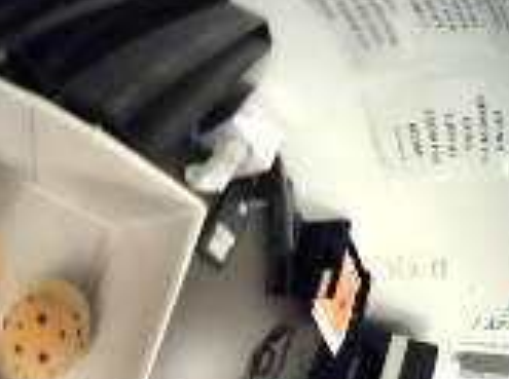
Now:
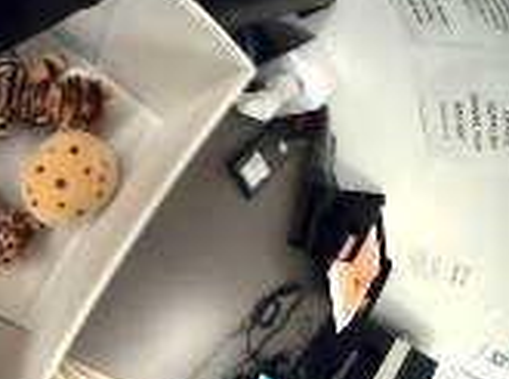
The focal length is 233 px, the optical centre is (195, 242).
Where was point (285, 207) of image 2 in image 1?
[257, 263]
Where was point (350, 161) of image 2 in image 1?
[310, 195]
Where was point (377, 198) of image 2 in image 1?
[343, 225]
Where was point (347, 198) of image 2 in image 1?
[314, 231]
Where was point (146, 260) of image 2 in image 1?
hidden
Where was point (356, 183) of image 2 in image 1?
[320, 213]
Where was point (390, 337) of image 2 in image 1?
[386, 334]
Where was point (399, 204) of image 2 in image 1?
[366, 225]
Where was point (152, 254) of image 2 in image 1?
hidden
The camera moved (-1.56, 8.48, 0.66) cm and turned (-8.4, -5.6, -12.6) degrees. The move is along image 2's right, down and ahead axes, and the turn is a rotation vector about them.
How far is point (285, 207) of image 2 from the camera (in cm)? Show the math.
In image 1: (257, 263)
Lens distortion: small
Without the rotation = (257, 263) rotated by (8.4, 5.6, 12.6) degrees = (279, 245)
Disparity in y = 245 - 207 = 38 px
Pixels from centre = 245 - 242 = 3 px
Depth = (focal length * move down - pixels from centre * move ahead) / disparity = (233 * 8.48 - 3 * 0.66) / 38 = (1975.84 - 1.98) / 38 = 1973.86 / 38 = 51.9 cm
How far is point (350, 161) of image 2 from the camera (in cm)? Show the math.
In image 1: (310, 195)
Lens distortion: too large to triangulate
Depth by eye ~ 51.5 cm
